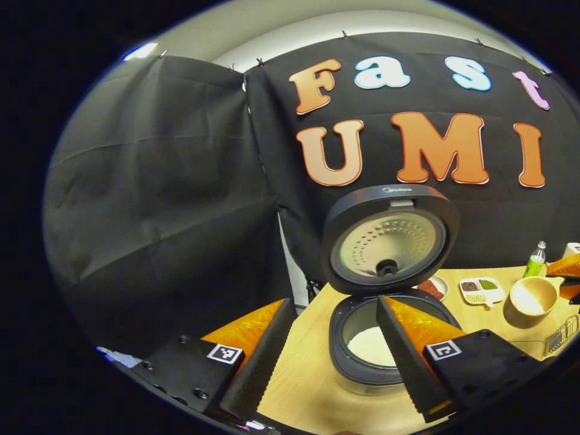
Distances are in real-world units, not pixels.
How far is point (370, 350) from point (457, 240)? 572 millimeters
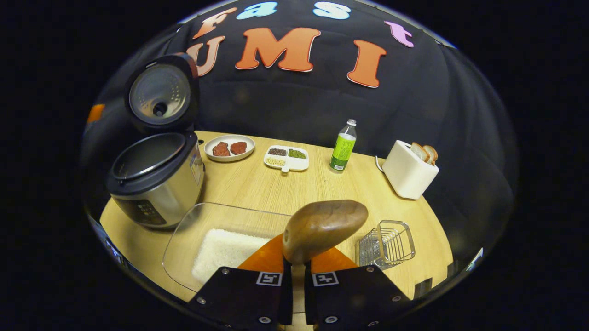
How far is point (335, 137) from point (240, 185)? 523 millimeters
